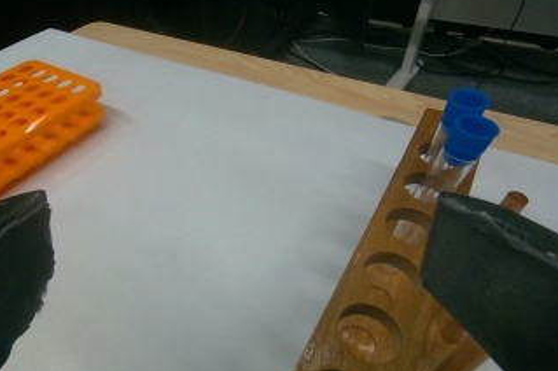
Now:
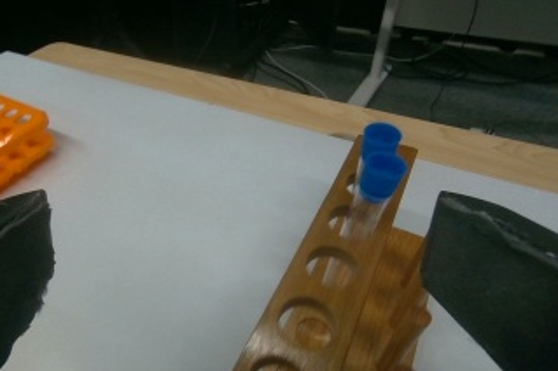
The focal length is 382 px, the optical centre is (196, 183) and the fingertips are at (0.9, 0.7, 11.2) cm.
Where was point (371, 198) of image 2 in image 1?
[458, 160]
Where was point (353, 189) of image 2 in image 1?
[428, 158]
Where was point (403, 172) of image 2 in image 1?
[493, 134]
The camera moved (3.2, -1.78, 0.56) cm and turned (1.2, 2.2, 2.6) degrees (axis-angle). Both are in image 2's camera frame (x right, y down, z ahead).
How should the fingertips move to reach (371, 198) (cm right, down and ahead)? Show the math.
In image 1: (458, 160)
Lens distortion: small
Without the rotation = (458, 160) rotated by (-1.2, -2.2, -2.6) degrees = (436, 157)
Parallax in x = 436 - 371 = 65 px
Pixels from centre = 436 - 196 = 240 px
Depth = (focal length × move right - pixels from centre × move ahead) / parallax = (382 × 3.2 - 240 × 0.56) / 65 = (1222.4 - 134.4) / 65 = 1088 / 65 = 16.7 cm
Right of the camera = (x - centre x) × depth / focal length = (371 - 196) × 16.7 / 382 = 7.7 cm
Down from the camera = (y - centre y) × depth / focal length = (198 - 183) × 16.7 / 382 = 0.7 cm
Offset = (right, down, depth) - fingertips = (7.7, 0.7, 16.7) - (0.9, 0.7, 11.2) = (6.8, 0.0, 5.5) cm
Between the fingers? no
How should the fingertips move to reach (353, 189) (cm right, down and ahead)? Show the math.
In image 1: (428, 158)
Lens distortion: small
Without the rotation = (428, 158) rotated by (-1.2, -2.2, -2.6) degrees = (407, 157)
Parallax in x = 407 - 353 = 54 px
Pixels from centre = 407 - 196 = 211 px
Depth = (focal length × move right - pixels from centre × move ahead) / parallax = (382 × 3.2 - 211 × 0.56) / 54 = (1222.4 - 118.16) / 54 = 1104.24 / 54 = 20.4 cm
Right of the camera = (x - centre x) × depth / focal length = (353 - 196) × 20.4 / 382 = 8.4 cm
Down from the camera = (y - centre y) × depth / focal length = (189 - 183) × 20.4 / 382 = 0.3 cm
Offset = (right, down, depth) - fingertips = (8.4, 0.3, 20.4) - (0.9, 0.7, 11.2) = (7.5, -0.4, 9.2) cm
Between the fingers? no
